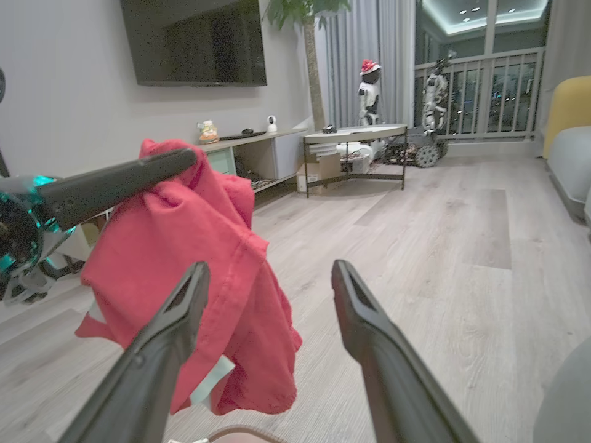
Between the surface at (373, 67) and the surface at (539, 415), the one that comes first in depth is the surface at (539, 415).
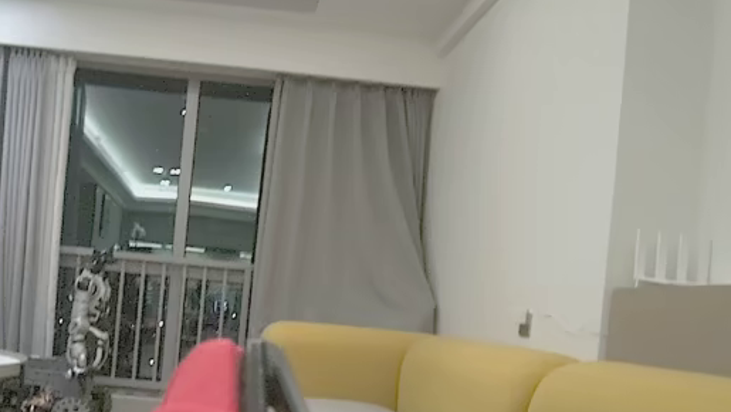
Between the surface at (364, 46) and the surface at (425, 378), the one that comes first in depth is the surface at (425, 378).
